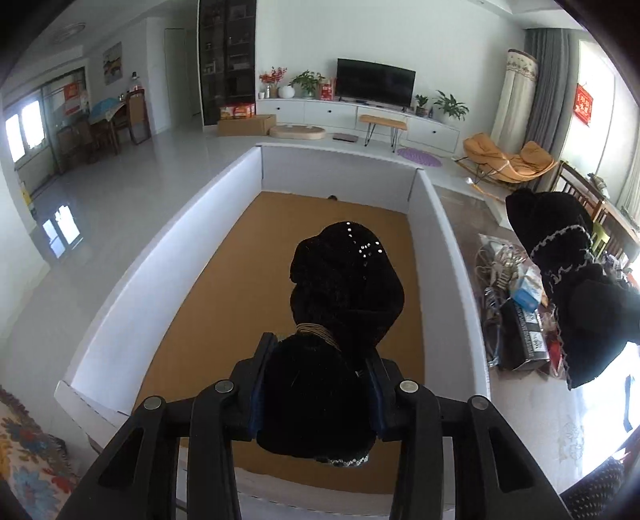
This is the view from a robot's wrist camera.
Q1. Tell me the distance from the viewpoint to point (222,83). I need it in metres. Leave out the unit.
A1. 2.27

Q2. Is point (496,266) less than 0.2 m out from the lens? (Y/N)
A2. N

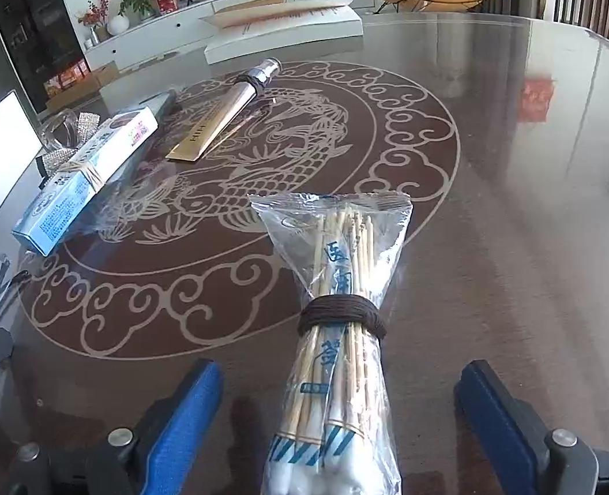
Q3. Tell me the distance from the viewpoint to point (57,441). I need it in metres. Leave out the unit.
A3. 0.12

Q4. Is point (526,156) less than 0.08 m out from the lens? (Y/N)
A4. N

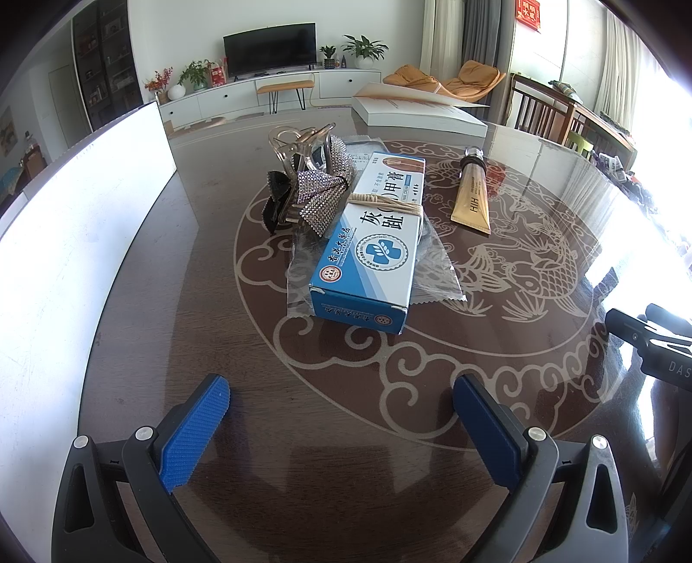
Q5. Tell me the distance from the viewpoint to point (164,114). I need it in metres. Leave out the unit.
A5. 1.80

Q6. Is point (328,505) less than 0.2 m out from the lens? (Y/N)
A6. Y

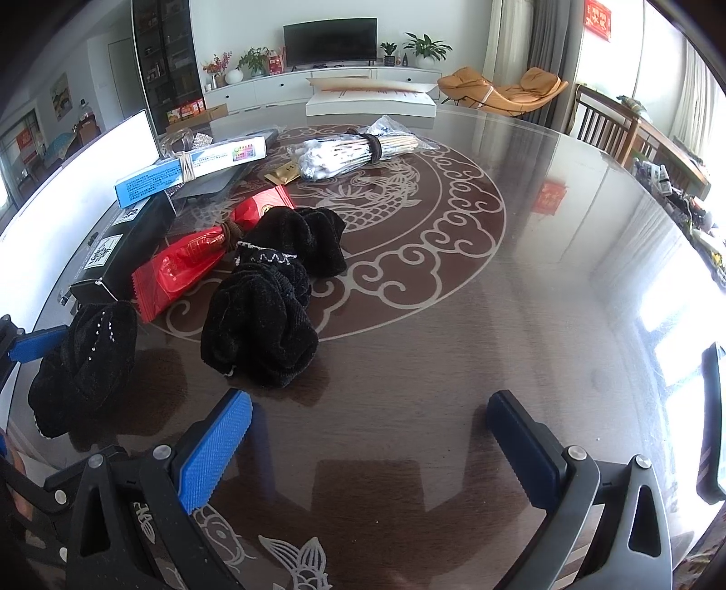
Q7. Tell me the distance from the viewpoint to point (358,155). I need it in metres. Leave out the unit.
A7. 0.22

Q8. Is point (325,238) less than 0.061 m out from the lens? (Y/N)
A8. N

